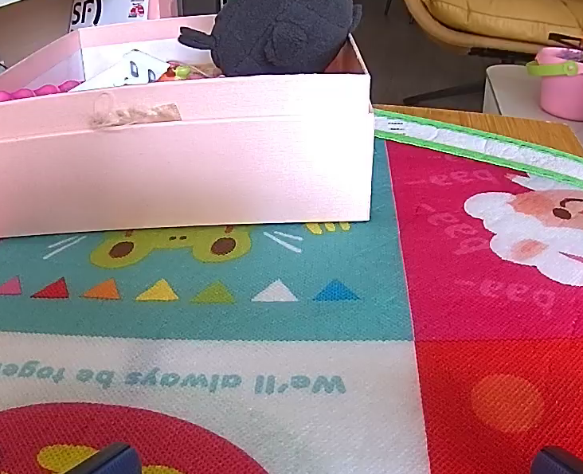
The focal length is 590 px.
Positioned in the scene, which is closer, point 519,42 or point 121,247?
point 121,247

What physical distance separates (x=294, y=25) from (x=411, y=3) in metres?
1.554

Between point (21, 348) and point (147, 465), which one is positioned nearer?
point (147, 465)

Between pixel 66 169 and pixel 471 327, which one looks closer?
pixel 471 327

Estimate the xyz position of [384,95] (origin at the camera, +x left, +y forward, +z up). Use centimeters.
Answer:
(-34.3, 221.0, 54.3)

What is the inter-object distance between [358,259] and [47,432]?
5.35 inches

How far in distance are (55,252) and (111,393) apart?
0.334ft

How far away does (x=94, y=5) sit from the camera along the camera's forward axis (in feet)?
6.107

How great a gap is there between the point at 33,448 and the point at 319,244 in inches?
5.57

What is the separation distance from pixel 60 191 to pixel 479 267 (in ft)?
0.602

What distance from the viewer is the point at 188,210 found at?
10.31 inches

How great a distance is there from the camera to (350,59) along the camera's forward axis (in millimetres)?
288

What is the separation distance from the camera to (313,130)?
0.797 feet

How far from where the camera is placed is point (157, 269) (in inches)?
9.44

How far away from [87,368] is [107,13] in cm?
194.0

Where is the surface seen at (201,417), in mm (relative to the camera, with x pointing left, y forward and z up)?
(27, 168, -52)

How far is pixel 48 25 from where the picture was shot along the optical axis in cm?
178.6

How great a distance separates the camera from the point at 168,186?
0.838 ft

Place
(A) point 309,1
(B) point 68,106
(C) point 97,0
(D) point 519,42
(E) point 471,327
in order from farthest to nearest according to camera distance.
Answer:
(C) point 97,0 → (D) point 519,42 → (A) point 309,1 → (B) point 68,106 → (E) point 471,327

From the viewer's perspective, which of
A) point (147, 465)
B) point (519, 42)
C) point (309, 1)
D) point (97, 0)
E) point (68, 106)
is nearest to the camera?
point (147, 465)

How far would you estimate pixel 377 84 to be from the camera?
231.8 cm

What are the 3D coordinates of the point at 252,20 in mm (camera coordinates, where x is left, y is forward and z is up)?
(21, 299, 114)

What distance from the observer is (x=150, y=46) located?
402 millimetres
